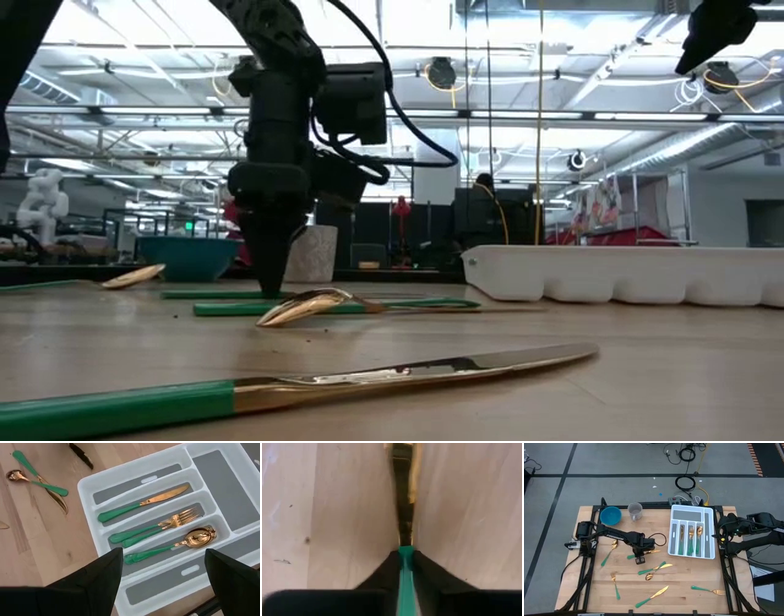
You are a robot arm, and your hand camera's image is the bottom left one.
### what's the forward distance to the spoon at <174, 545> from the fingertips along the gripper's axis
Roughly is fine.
~9 in

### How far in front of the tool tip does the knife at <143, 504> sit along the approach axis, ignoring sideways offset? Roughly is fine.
~11 in

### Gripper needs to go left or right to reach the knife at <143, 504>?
left

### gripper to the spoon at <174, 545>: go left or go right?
right

